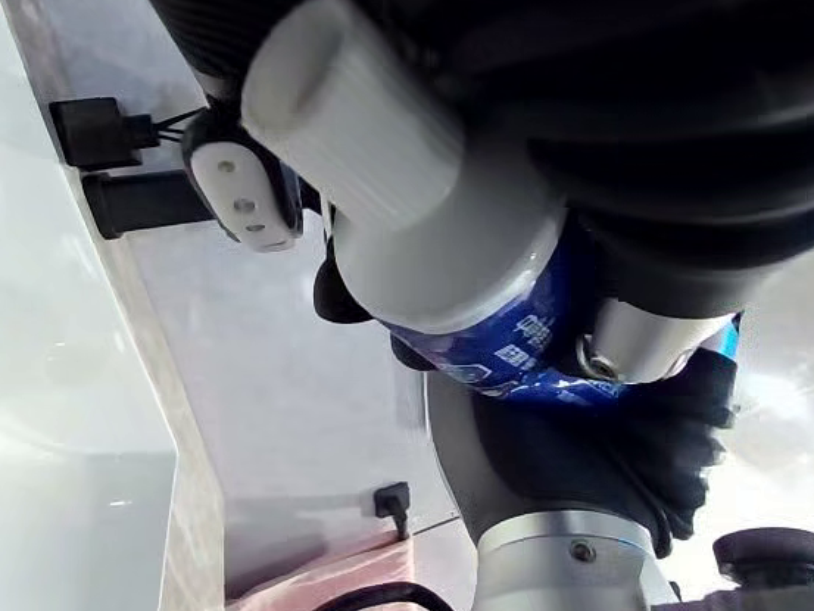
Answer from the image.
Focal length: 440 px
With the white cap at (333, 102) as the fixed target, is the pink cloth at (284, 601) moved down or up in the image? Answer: up
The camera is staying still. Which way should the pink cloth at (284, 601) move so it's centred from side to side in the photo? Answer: right
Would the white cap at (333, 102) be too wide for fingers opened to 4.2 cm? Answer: Nope.
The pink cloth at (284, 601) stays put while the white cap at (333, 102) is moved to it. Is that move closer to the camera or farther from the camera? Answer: farther
